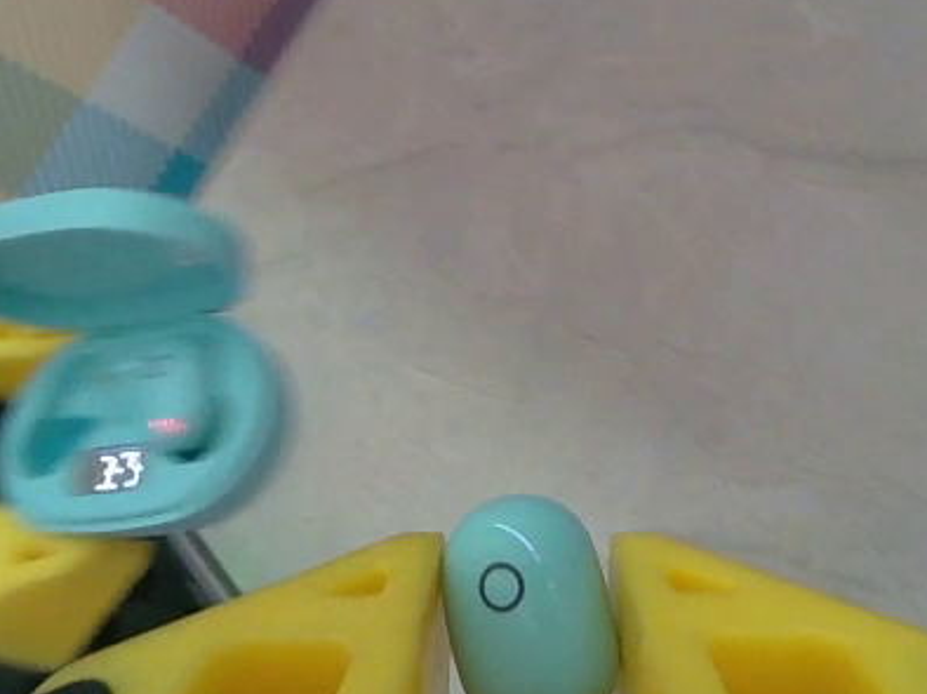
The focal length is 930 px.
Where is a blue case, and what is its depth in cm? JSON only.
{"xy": [144, 431], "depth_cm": 16.6}
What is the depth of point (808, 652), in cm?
7.0
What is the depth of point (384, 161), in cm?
58.3
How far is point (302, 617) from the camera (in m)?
0.072
